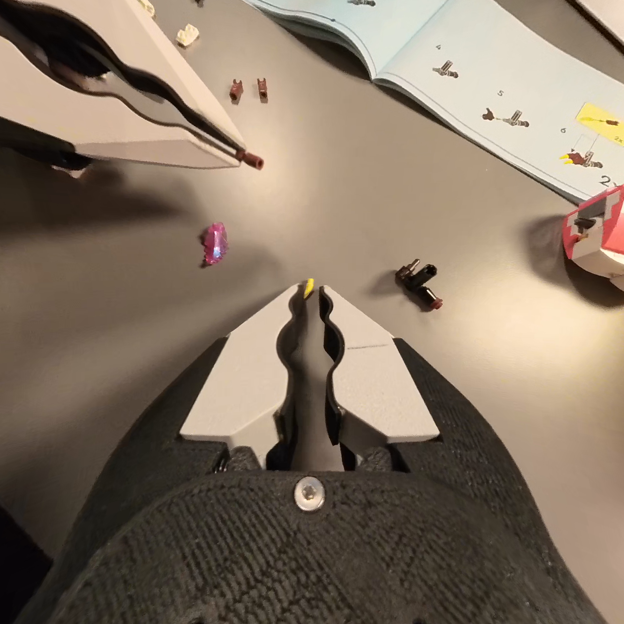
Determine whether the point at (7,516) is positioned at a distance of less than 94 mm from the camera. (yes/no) no
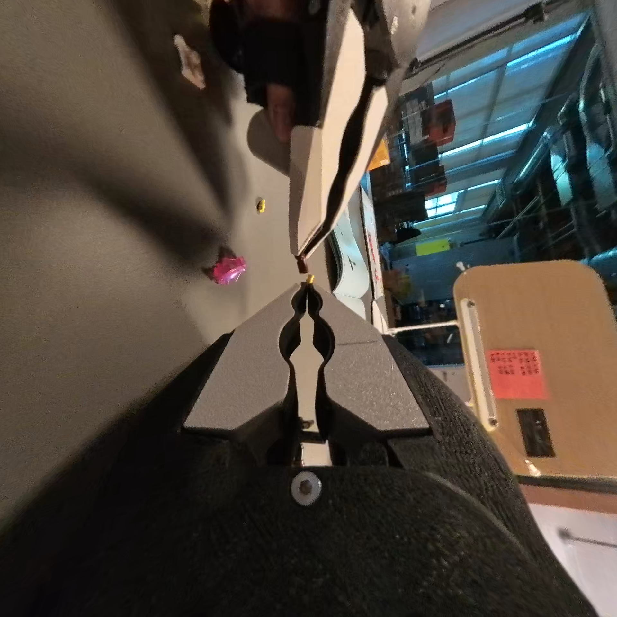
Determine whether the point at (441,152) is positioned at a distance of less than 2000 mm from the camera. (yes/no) no
